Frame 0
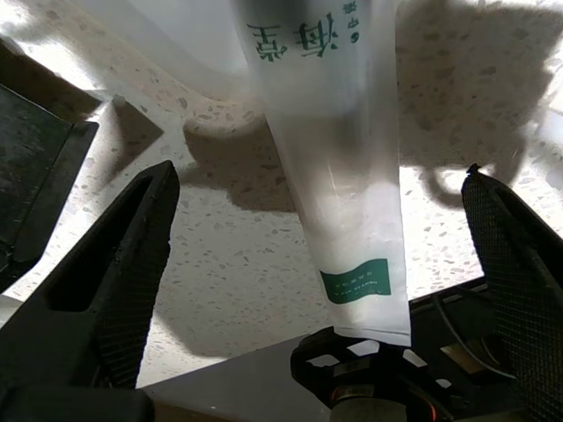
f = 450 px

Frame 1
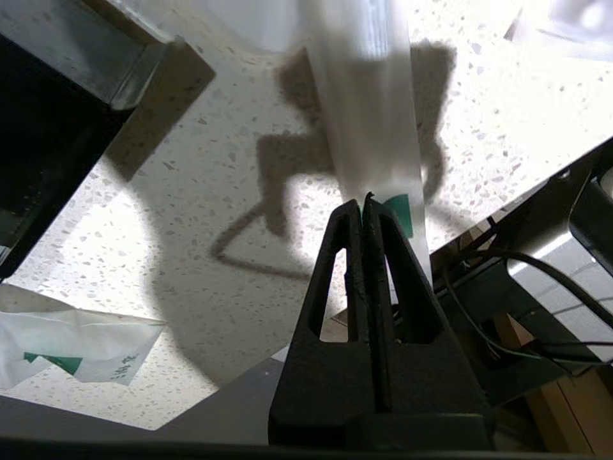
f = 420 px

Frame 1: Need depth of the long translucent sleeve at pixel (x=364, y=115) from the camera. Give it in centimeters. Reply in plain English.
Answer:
That's 16.1 cm.
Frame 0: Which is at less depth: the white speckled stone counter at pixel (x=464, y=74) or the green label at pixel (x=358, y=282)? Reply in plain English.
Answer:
The white speckled stone counter is in front.
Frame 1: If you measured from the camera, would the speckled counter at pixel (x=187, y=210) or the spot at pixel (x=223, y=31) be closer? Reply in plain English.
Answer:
The spot at pixel (x=223, y=31) is closer.
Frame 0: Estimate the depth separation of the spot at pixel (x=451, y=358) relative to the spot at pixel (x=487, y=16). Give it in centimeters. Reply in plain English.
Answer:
Close to 24.9 cm.
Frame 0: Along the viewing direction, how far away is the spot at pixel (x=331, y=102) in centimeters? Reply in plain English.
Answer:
The camera is 11.0 cm from the spot at pixel (x=331, y=102).
